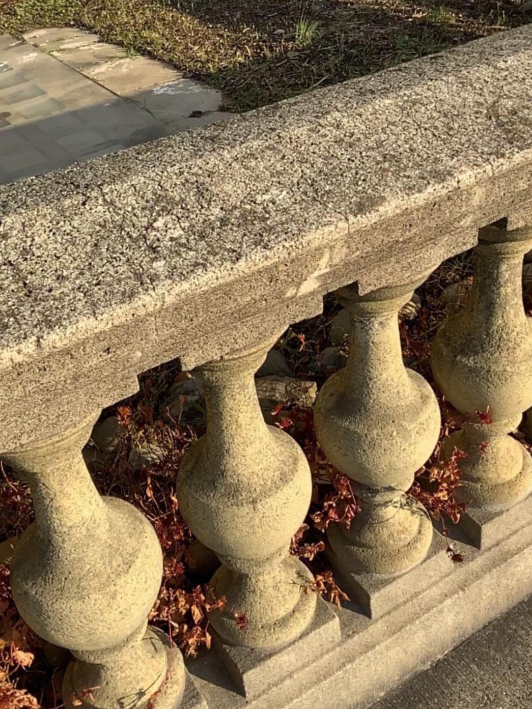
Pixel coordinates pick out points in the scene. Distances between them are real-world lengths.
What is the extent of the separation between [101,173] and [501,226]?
62 cm

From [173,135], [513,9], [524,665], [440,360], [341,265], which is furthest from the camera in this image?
[513,9]

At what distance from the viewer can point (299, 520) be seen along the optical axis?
1.25 metres

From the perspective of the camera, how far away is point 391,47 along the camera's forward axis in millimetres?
3809

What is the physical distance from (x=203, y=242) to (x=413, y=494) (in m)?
0.78

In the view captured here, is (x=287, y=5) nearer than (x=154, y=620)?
No

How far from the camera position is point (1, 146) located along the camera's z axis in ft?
10.6

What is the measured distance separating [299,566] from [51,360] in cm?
78

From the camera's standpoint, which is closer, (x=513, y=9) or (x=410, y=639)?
(x=410, y=639)

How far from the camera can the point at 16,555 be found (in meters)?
1.14

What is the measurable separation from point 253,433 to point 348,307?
0.23 m

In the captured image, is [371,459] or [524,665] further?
[524,665]

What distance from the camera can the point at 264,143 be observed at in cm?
94

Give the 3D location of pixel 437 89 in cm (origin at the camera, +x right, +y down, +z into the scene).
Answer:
(22, -34, 104)

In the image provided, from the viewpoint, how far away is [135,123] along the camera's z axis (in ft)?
11.1

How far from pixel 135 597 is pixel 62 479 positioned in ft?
0.66

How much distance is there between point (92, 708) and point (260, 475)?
45 centimetres

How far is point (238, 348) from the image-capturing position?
3.30 ft

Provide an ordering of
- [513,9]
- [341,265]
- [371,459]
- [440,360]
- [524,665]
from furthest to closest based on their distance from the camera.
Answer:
[513,9]
[524,665]
[440,360]
[371,459]
[341,265]

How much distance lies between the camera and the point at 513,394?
1374 millimetres

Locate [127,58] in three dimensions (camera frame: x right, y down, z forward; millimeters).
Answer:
(-722, -1540, 4149)

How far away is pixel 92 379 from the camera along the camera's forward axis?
33.0 inches

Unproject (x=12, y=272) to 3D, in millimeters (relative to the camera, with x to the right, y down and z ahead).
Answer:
(-243, -78, 774)
